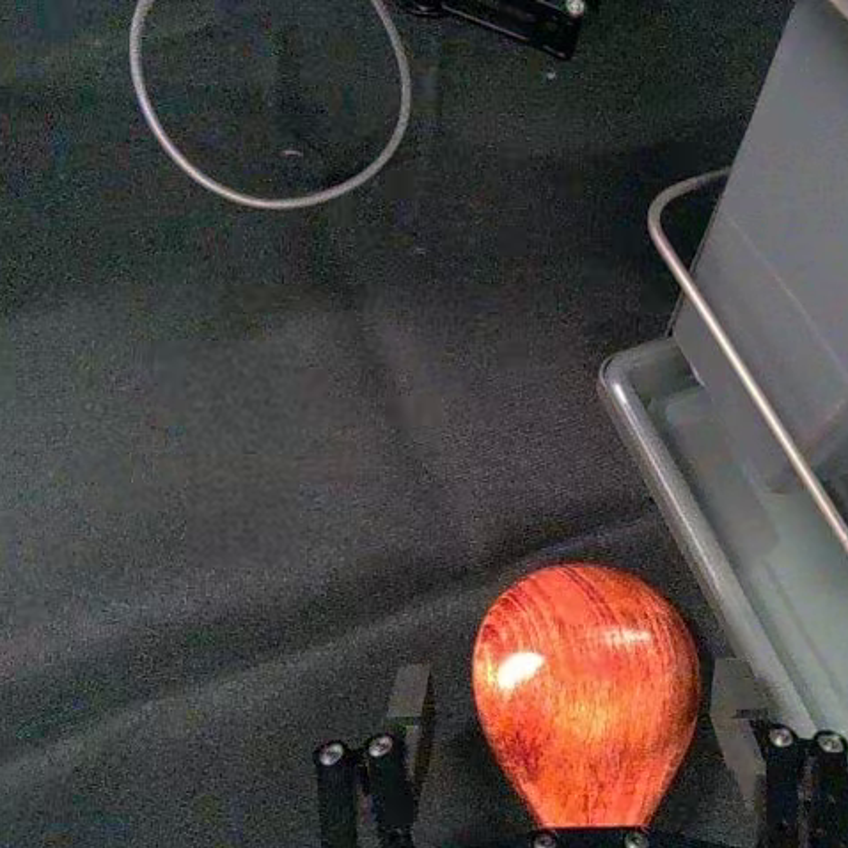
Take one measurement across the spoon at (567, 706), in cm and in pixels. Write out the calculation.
Physical size ≈ 5.9 cm
Opposite edges: (476, 706), (699, 706)
Size in the image = 699 − 476 = 223 px
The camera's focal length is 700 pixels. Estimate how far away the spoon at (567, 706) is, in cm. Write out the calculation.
Depth = focal length × physical size ÷ size in the image = 700 × 5.9 ÷ 223 = 18.5 cm
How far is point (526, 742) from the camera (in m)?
0.177
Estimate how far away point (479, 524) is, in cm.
22.5
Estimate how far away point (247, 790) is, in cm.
19.3
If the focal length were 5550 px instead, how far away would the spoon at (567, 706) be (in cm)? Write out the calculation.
Depth = focal length × physical size ÷ size in the image = 5550 × 5.9 ÷ 223 = 146.8 cm
